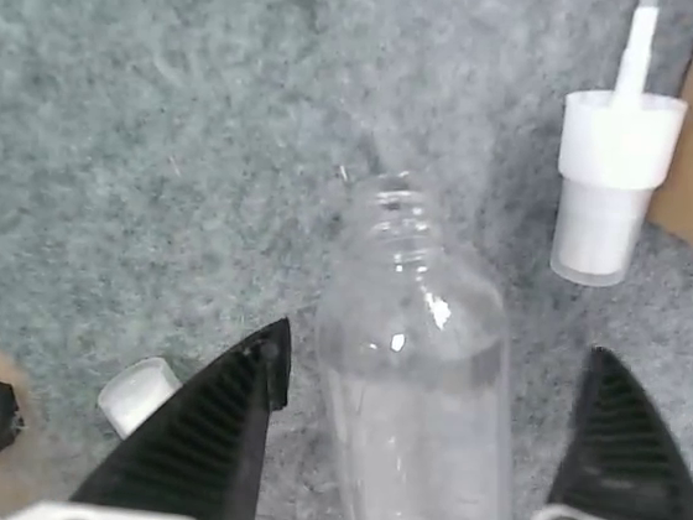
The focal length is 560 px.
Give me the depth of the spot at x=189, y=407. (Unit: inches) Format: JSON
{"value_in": 4.1}
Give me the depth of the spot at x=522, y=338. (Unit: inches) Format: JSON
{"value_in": 6.6}
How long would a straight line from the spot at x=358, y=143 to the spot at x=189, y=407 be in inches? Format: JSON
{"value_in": 2.9}
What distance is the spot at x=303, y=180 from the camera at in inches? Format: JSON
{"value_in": 5.5}
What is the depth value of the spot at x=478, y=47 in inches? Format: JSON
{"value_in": 5.3}
